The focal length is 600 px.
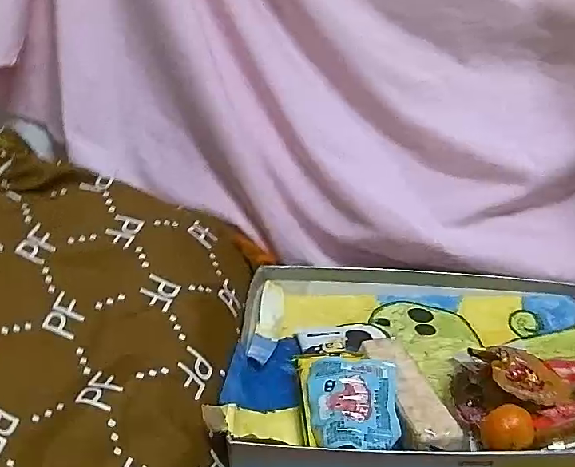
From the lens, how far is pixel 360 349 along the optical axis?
48.2 cm

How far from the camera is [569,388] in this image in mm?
409

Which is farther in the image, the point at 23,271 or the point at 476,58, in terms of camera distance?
the point at 476,58

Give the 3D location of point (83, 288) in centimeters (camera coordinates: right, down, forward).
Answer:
(-15.1, 3.9, 42.4)

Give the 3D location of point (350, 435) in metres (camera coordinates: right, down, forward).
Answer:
(0.044, 0.130, 0.376)

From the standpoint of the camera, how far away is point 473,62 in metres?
0.65

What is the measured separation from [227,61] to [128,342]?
36.2 centimetres

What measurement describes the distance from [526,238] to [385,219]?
166 millimetres

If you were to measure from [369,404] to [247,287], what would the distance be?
18.6 centimetres

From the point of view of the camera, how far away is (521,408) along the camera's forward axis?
368 millimetres

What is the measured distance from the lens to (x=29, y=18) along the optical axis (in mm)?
640

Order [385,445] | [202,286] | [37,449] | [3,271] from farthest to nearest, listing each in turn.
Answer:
[202,286] > [3,271] > [385,445] > [37,449]

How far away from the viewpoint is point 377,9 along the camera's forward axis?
644 millimetres

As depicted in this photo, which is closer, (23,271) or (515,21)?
(23,271)

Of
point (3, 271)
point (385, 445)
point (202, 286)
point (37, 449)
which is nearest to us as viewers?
point (37, 449)

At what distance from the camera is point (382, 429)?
0.39 m

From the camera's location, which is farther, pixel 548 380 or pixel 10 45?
pixel 10 45

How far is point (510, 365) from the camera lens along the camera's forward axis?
43.6cm

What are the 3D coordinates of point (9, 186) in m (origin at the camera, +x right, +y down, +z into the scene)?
(-0.235, -0.047, 0.476)

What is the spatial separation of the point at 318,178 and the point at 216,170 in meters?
0.11

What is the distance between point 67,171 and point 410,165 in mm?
356

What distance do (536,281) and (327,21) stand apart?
0.35 metres

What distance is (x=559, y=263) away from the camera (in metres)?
0.61
